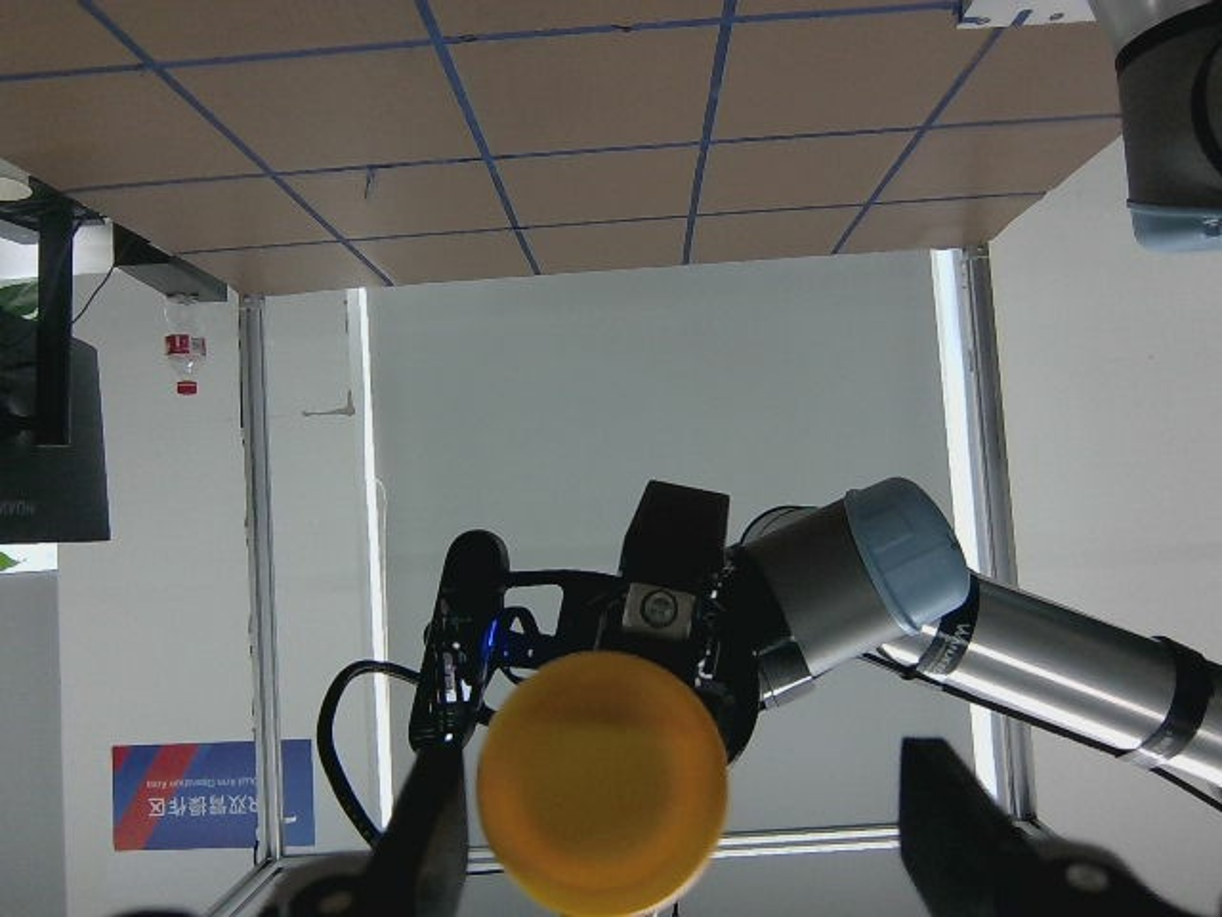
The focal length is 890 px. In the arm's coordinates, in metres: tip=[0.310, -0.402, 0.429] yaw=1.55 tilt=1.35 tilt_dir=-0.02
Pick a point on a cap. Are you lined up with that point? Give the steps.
Cap: pixel (600, 784)
Going straight down, the gripper lands: above the picture
Gap right in the picture ≈ -0.013 m
Gap up in the picture ≈ 0.015 m, after correcting for the viewing angle (in raw pixels, the point is below the landing spot)
Picture right, in the arm's axes = (cos(yaw), sin(yaw)) = (cos(1.55), sin(1.55)) = (0.021, 1.000)
Picture up, in the arm's axes = (-sin(yaw), cos(yaw)) = (-1.000, 0.021)
Move = gap right × picture right + gap up × picture up = -0.013 × (0.021, 1.000) + 0.015 × (-1.000, 0.021) = (-0.015, -0.013) m
Goal = tip + move = (0.310, -0.402) + (-0.015, -0.013) = (0.295, -0.415) m
Distance to move = √((-0.015)² + (-0.013)²) = 0.01985 m
Lined up (within 0.02 m)? 0.01985 < 0.02, so yes
